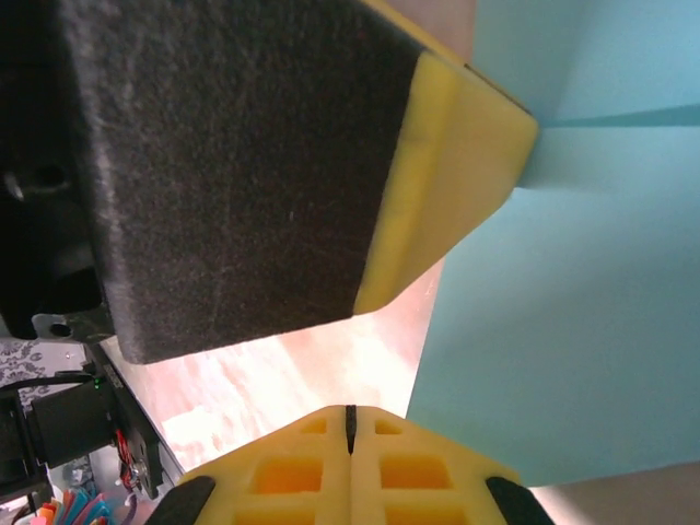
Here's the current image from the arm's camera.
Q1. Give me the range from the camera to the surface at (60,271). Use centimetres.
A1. 6.3 centimetres from the camera.

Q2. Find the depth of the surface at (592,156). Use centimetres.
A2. That's 6.9 centimetres.

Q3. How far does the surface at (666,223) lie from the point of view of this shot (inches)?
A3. Estimated at 2.5 inches.

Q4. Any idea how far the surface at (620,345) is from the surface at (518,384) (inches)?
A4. Roughly 0.9 inches in a straight line.

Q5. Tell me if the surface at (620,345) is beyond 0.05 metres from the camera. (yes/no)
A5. yes

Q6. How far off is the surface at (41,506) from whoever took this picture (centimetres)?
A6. Looks like 63.5 centimetres.

